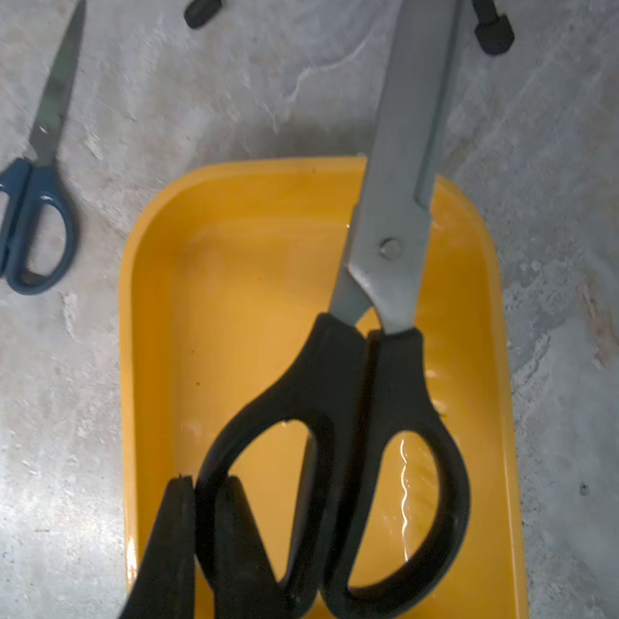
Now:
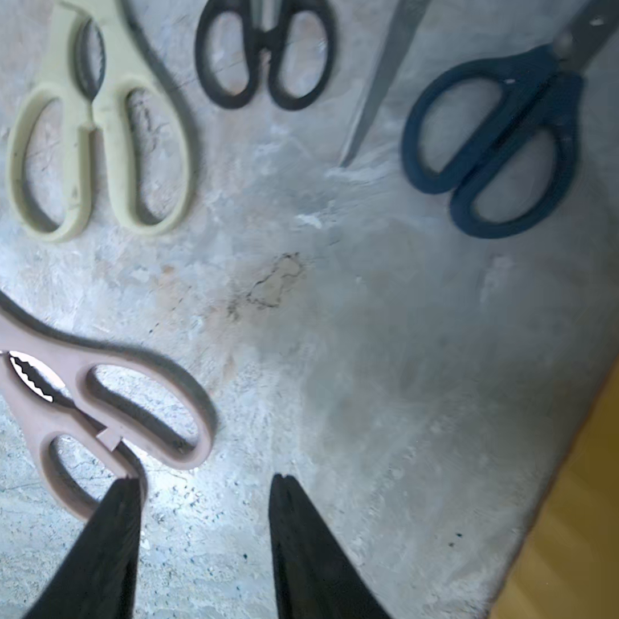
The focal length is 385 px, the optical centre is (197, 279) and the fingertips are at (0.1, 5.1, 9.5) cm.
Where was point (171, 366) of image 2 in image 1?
out of view
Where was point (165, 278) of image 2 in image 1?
out of view
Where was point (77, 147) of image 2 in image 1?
out of view
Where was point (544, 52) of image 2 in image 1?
[20, 159]
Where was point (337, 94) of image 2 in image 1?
out of view
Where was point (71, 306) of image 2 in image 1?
out of view
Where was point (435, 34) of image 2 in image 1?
out of view
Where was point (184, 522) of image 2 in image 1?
out of view
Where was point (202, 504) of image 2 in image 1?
out of view
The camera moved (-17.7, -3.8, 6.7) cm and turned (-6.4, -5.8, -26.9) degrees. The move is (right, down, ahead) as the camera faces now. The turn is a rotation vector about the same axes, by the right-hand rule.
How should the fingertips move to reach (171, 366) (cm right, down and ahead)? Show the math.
Same point in image 1: out of view, so can't triangulate
Estimated depth ≈ 17.9 cm
Right of the camera ≈ -1.2 cm
Down from the camera ≈ 3.8 cm
Offset = (right, down, depth) − fingertips = (-1.2, 3.8, 17.9) − (0.1, 5.1, 9.5) = (-1.3, -1.3, 8.4) cm
If I closed now, would that point be between the fingertips? no
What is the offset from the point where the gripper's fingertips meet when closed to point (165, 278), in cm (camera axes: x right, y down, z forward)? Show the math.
Same point in image 1: out of view, so can't triangulate
Estimated depth ≈ 17.7 cm
Right of the camera = (x − centre x) × depth ÷ focal length = (165 − 197) × 17.7 ÷ 385 = -1.5 cm
Down from the camera = (y − centre y) × depth ÷ focal length = (278 − 279) × 17.7 ÷ 385 = 0.0 cm
Offset = (right, down, depth) − fingertips = (-1.5, 0.0, 17.7) − (0.1, 5.1, 9.5) = (-1.6, -5.1, 8.2) cm
If I closed now, would that point be between the fingertips? no
